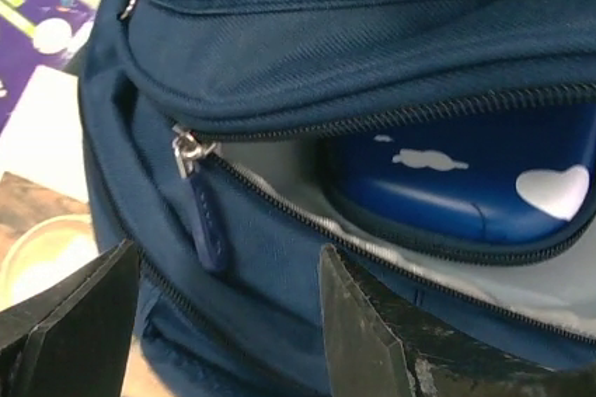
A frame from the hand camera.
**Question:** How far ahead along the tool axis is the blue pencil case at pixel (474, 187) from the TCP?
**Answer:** 0.022 meters

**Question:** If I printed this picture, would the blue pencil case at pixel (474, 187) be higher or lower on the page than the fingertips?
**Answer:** Higher

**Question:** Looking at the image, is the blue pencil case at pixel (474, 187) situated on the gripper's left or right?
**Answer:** Right

